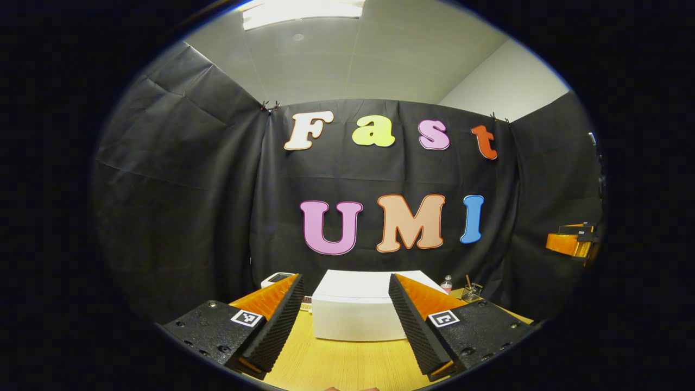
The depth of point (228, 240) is 68.1 centimeters.
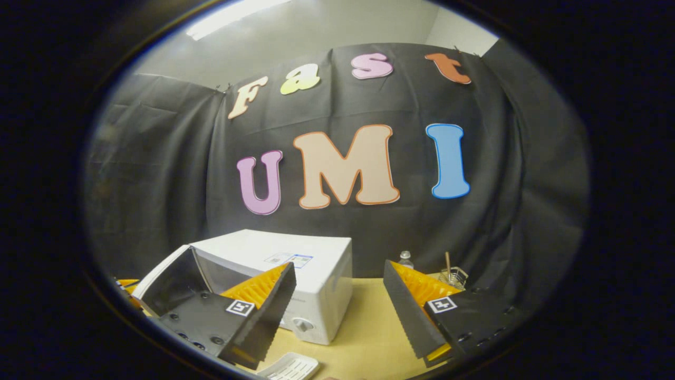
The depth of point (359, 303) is 41.6 centimeters.
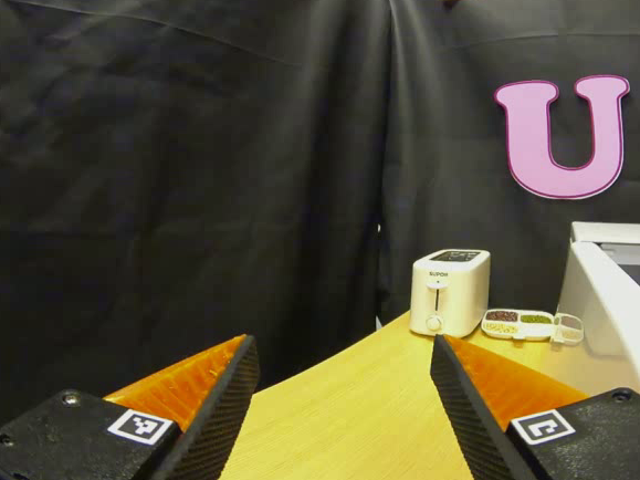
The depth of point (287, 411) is 39.3 centimeters.
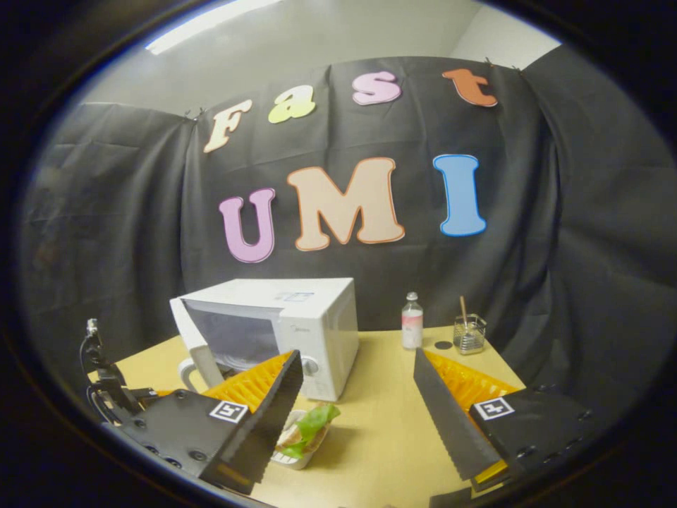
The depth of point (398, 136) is 63.4 centimeters.
